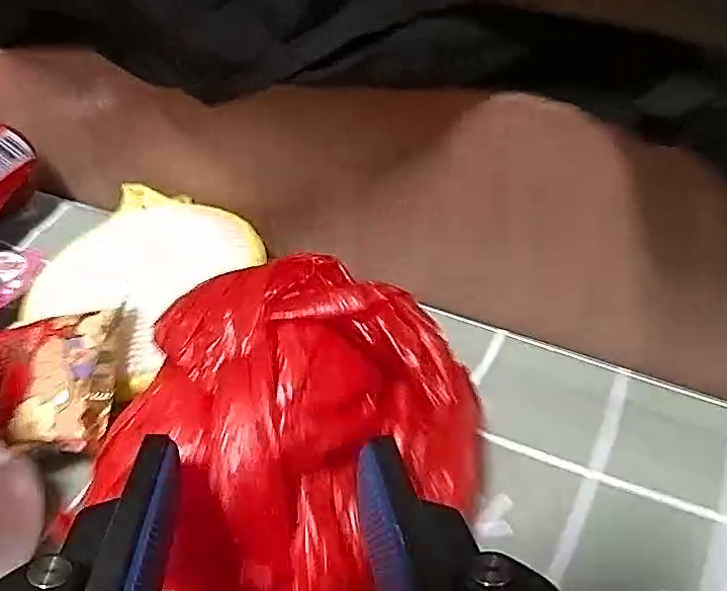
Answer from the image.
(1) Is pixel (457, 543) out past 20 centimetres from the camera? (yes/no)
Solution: No.
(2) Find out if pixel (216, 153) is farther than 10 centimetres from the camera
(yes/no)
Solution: Yes.
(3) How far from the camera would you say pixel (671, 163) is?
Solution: About 16.4 centimetres from the camera.
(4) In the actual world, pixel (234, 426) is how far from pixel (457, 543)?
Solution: Best guess: 6.2 centimetres.
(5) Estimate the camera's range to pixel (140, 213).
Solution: Maybe 26.8 centimetres.
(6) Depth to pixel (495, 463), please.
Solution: Approximately 18.9 centimetres.
